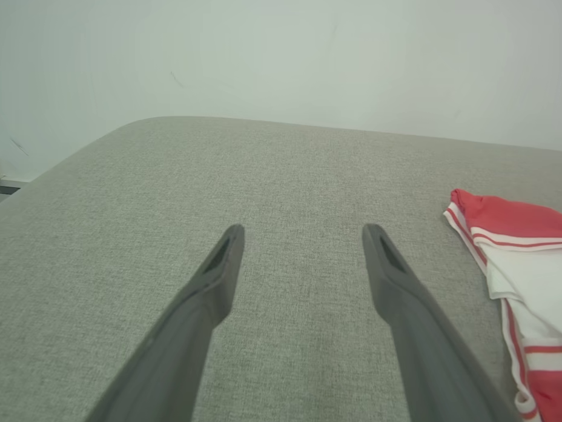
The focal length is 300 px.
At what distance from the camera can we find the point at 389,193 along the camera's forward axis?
0.949ft

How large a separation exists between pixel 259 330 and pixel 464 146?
39.8cm

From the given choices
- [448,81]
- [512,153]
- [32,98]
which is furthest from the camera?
[32,98]

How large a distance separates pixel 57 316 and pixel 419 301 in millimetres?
224

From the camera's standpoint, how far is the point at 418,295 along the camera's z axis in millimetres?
75

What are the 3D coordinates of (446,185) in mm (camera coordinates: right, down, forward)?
(178, -28, 304)

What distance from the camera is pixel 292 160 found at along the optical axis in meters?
0.344

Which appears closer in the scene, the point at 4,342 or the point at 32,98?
the point at 4,342

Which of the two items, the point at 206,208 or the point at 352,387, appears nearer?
the point at 352,387

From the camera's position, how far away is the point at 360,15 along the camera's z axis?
53.6cm

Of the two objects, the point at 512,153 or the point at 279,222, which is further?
the point at 512,153

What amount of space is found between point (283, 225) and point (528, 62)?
24.53 inches

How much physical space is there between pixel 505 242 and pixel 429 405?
0.688ft

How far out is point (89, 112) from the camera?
2.340ft

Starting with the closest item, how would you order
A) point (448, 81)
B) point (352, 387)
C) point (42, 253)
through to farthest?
point (352, 387)
point (42, 253)
point (448, 81)

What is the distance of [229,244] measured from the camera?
0.322 ft

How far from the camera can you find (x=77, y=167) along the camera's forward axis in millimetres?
355

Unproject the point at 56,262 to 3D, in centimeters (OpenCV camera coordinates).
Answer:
(-17.2, 4.0, 22.9)

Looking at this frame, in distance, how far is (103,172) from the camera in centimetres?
33.8

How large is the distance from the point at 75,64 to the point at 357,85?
0.605 m

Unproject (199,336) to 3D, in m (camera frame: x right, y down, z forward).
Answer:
(-0.020, 0.031, 0.073)

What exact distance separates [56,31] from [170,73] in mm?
246

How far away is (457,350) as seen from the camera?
0.197 ft
